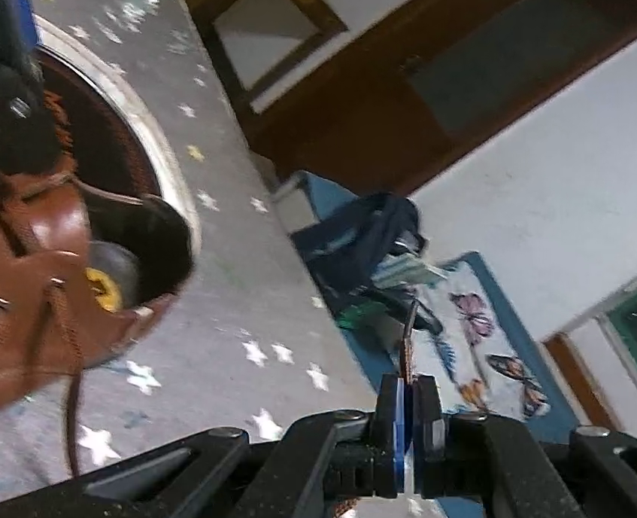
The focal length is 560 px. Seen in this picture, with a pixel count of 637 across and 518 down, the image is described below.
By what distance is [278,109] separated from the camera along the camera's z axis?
106.39 inches

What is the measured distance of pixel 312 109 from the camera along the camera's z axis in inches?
107.77

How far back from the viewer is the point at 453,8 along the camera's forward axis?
245.8cm

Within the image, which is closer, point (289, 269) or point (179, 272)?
point (179, 272)

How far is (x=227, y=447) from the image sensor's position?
88 mm

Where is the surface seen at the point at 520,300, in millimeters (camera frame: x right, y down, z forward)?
(753, 156, 1993)

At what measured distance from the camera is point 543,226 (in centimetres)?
199.3

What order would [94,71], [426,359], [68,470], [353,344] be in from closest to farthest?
1. [68,470]
2. [94,71]
3. [353,344]
4. [426,359]

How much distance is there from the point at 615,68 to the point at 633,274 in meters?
0.85

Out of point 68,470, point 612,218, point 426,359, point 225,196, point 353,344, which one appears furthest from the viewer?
point 612,218

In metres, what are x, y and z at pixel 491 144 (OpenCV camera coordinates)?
(0.689, -0.465, 2.143)

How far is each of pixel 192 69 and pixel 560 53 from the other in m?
2.15

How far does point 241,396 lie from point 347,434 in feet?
1.06

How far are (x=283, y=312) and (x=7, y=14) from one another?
0.45 m

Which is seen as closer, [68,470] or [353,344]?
[68,470]

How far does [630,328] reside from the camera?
2.32 meters

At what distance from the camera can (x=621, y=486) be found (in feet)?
0.20

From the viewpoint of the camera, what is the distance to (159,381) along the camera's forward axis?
348 mm

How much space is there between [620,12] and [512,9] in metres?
0.56

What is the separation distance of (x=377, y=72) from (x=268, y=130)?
24.45 inches

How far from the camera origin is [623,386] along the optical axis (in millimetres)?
2172

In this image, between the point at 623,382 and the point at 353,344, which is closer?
the point at 353,344

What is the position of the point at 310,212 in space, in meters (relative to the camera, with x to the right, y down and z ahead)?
(-0.023, -0.121, 1.464)
